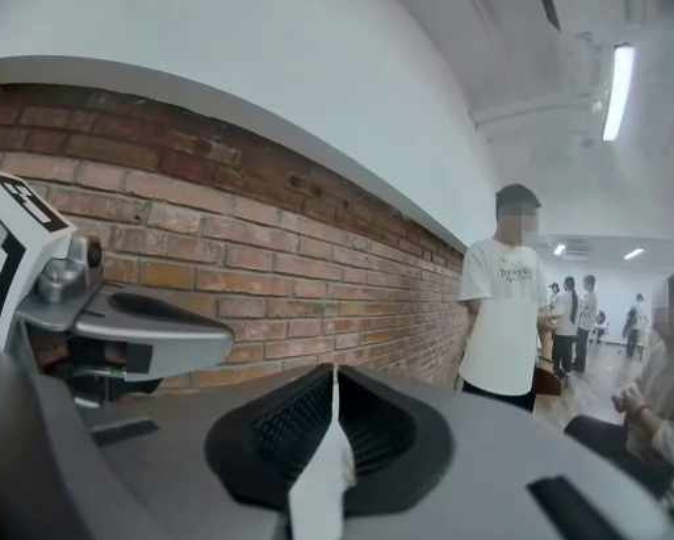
In the actual world, point 447,164 is how far from point 390,315, in inches? Estimated: 31.3 inches.
What depth would a depth sensor at the camera report for point 331,222, in inches? Maybe 23.3 inches.
Depth of point 340,239 from the viewer, in inches? 24.4 inches, roughly.
